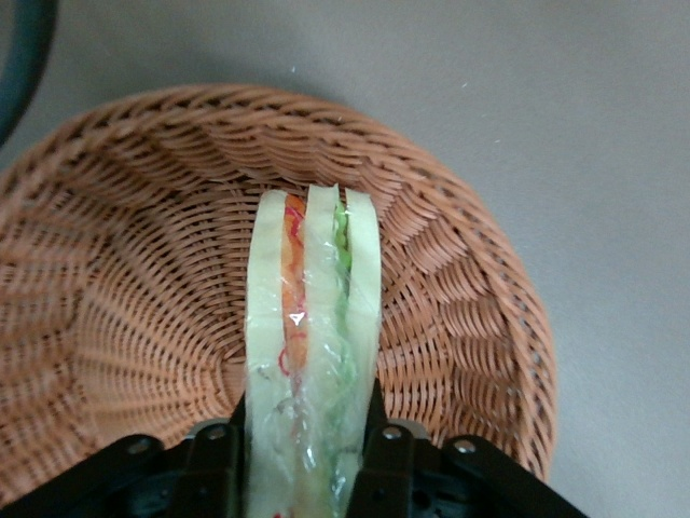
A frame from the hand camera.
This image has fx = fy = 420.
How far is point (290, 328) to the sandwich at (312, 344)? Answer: It's about 0.8 cm.
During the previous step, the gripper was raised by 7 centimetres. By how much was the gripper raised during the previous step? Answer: The gripper was raised by 7 centimetres.
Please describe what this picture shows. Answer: The picture shows a wrapped sandwich between the black jaws of a gripper, viewed against a round woven basket on a plain grey surface.
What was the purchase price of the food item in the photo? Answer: The photo does not make it possible to tell the purchase price of the food item.
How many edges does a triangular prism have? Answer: A triangular prism has nine edges.
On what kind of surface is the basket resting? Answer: The basket is resting on a plain grey surface.
